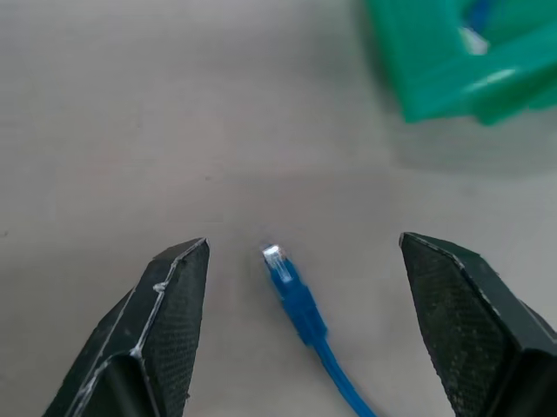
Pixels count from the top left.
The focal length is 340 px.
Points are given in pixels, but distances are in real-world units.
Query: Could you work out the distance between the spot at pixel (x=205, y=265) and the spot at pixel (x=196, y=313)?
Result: About 0.015 m.
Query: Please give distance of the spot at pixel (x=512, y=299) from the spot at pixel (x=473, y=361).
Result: About 0.014 m.
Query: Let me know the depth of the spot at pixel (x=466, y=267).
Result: About 0.072 m.
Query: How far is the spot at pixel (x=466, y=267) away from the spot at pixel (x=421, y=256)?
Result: About 0.017 m.
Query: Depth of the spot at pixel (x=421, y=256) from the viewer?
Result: About 0.089 m.
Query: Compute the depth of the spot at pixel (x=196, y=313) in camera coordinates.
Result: About 0.085 m.
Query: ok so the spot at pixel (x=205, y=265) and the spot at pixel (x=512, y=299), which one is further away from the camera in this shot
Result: The spot at pixel (x=205, y=265).
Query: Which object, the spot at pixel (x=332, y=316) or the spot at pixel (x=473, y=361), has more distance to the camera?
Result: The spot at pixel (x=332, y=316).
